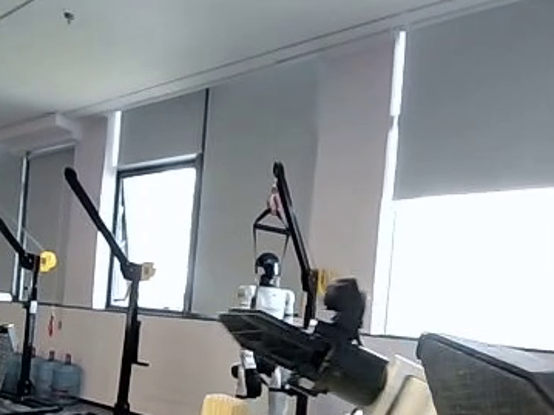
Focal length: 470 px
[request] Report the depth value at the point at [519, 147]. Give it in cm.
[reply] 258.4 cm from the camera.
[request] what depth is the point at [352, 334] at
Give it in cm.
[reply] About 36.5 cm.
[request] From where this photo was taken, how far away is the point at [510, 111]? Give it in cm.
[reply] Estimated at 264.3 cm.
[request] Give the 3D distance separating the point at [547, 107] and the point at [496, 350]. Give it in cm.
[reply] Roughly 282.9 cm.
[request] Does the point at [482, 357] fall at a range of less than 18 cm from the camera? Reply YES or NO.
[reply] YES.
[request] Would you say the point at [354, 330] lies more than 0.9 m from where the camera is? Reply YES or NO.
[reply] NO.
